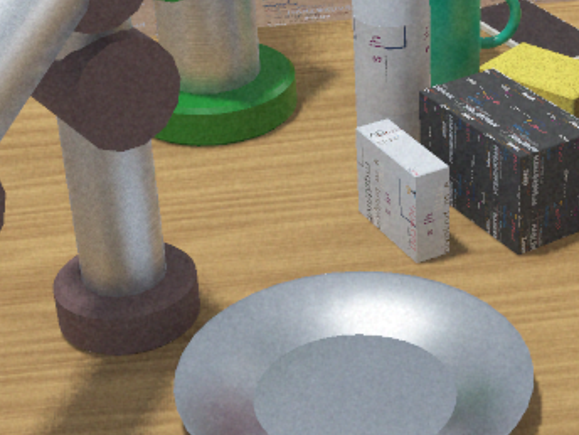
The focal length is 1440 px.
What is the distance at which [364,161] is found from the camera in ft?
3.438

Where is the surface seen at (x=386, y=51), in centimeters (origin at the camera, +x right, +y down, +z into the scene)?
(7.4, -12.7, 110.0)

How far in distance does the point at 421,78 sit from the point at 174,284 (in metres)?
0.289

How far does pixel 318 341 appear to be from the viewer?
0.939 meters

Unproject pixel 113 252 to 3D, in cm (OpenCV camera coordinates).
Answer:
(-11.1, 2.2, 92.4)

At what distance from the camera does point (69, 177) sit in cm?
90.9

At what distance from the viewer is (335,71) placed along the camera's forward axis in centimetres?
129.3

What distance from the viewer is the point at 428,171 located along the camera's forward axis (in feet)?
3.231

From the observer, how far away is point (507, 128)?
1010mm

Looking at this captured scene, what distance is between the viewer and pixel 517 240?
3.316 feet

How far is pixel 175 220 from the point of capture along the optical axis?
1088 millimetres

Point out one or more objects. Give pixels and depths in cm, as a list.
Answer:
- phone [539, 29]: 132.7 cm
- bottle [391, 7]: 108.0 cm
